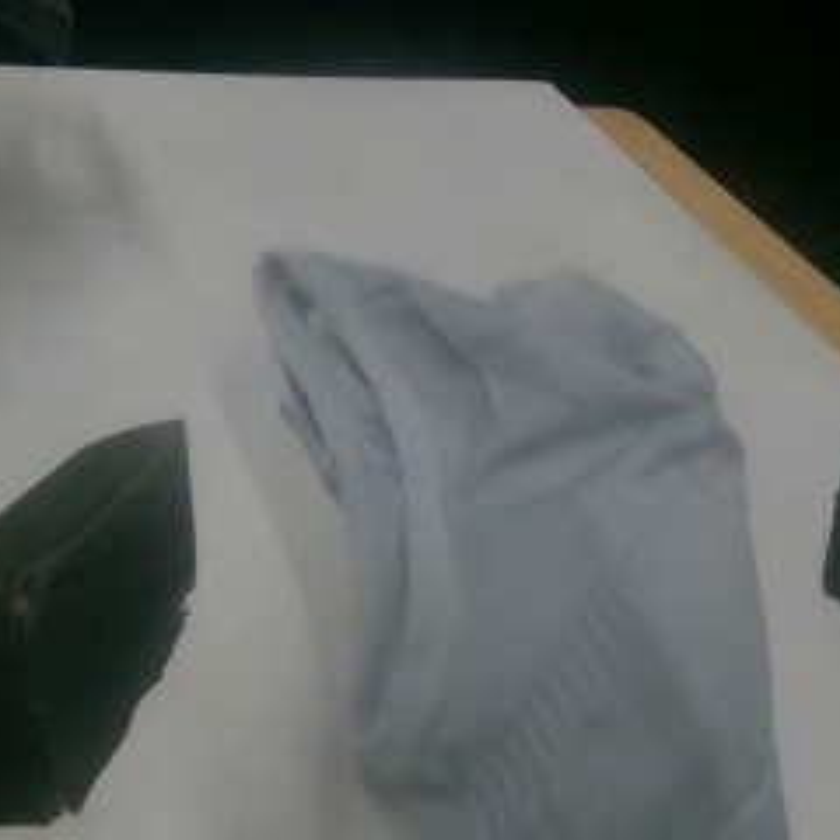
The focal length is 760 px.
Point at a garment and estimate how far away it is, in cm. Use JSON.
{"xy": [519, 442], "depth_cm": 25.0}
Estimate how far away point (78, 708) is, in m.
0.067
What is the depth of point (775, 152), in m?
1.493
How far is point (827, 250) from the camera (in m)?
1.483
